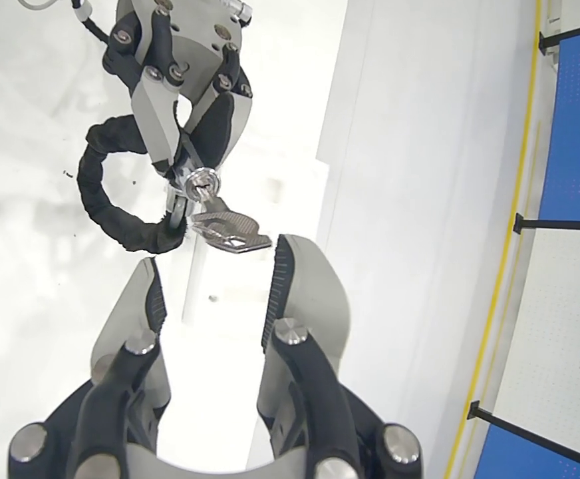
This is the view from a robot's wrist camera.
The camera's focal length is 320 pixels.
i need the depth for point (392, 153)
(A) 2.6 feet (B) 27.3 feet (C) 12.5 feet (D) 5.7 feet
=> D
At what distance from the camera does point (417, 30) appear?
(A) 2.7 feet (B) 1.2 feet (C) 12.8 feet (D) 5.9 feet
=> D
Point (477, 252) — depth?
(A) 7.9 feet (B) 4.7 feet
=> A
Depth check: is point (337, 426) in front of point (483, 375) from the camera's point of view?
(A) No (B) Yes
=> B
